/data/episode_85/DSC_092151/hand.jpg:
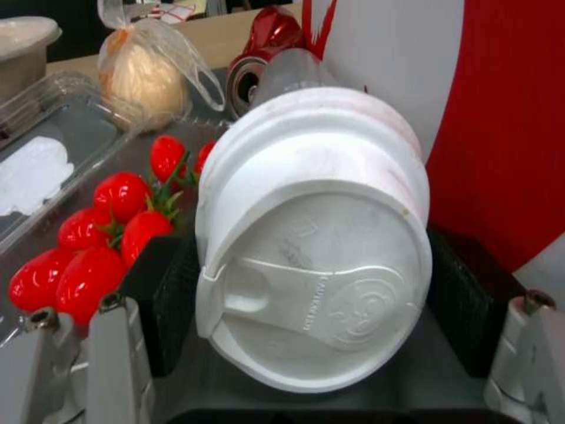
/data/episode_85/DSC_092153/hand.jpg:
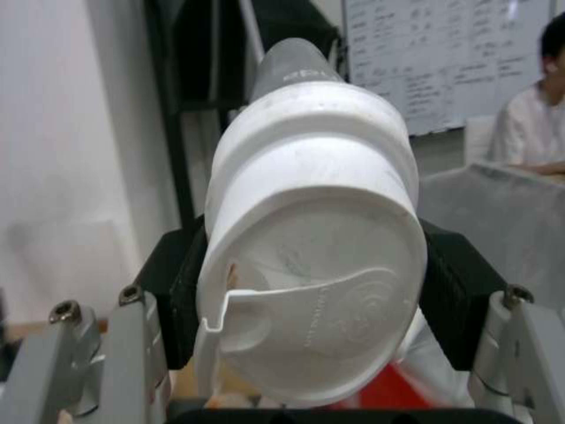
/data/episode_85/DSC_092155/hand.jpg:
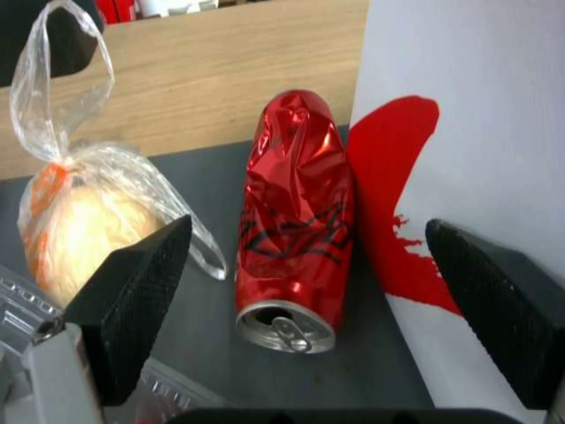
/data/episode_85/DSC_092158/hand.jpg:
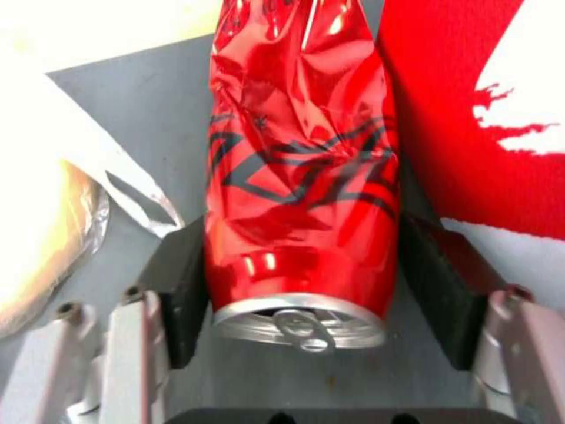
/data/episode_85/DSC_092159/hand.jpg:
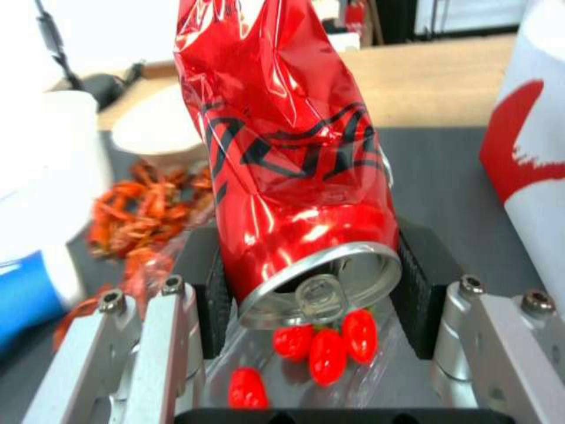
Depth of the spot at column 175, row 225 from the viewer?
About 339mm from the camera.
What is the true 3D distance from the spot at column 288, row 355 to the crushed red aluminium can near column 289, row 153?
It comes to 166mm.
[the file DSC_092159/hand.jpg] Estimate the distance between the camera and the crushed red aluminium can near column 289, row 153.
That's 97mm.
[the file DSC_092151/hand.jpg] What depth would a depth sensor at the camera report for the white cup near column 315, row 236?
87mm, roughly.
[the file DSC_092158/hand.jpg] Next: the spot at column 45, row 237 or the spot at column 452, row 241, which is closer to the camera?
The spot at column 452, row 241, by the look of it.
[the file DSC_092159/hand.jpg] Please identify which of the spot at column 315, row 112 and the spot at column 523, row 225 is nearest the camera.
The spot at column 315, row 112 is closer to the camera.
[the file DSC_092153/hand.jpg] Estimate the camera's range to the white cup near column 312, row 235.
The white cup near column 312, row 235 sits about 83mm away.
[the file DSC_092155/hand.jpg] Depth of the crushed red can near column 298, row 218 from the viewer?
165mm from the camera.
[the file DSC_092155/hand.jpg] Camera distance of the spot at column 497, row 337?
It's about 83mm away.
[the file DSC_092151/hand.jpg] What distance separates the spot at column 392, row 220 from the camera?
It's about 85mm away.
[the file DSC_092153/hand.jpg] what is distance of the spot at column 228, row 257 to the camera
84mm from the camera.
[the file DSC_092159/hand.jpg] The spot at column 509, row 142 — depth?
Looks like 269mm.
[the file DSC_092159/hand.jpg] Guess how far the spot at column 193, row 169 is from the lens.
Somewhere near 391mm.
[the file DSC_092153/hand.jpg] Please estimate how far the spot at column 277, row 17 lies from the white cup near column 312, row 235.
Around 1157mm.
